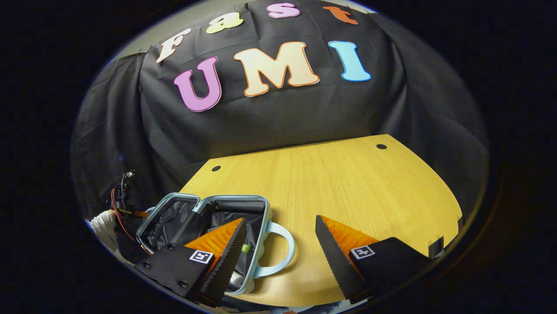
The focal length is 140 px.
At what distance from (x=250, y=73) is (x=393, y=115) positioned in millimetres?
869

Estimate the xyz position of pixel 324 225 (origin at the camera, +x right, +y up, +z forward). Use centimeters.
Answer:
(4.7, -7.5, 12.4)

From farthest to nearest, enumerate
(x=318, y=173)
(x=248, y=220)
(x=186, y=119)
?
(x=186, y=119), (x=318, y=173), (x=248, y=220)

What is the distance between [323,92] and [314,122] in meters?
0.185

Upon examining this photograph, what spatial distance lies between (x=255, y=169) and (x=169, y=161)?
23.97 inches

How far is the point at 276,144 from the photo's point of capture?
736 millimetres

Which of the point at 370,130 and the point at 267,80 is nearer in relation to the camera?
the point at 267,80

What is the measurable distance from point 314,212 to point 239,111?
1.984 ft

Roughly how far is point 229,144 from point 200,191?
0.330m

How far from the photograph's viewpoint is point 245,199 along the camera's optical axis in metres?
0.372

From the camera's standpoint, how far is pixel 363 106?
1.971 ft

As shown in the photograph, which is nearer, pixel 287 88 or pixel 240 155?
pixel 287 88

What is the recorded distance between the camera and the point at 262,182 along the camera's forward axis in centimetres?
53.3

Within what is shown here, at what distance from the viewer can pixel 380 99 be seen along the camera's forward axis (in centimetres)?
56.8

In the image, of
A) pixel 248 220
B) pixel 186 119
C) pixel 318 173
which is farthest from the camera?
pixel 186 119

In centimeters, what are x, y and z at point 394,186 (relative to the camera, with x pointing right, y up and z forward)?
(39.7, -10.1, 34.6)

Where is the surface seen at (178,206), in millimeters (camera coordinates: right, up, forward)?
(-373, -189, 388)

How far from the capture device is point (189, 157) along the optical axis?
2.483ft

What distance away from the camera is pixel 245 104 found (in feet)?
2.025

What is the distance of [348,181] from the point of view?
43.7cm

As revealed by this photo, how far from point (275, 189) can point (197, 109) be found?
24.00 inches

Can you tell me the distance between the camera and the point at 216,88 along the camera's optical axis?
1.808 ft

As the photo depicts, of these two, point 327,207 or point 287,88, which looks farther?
point 287,88
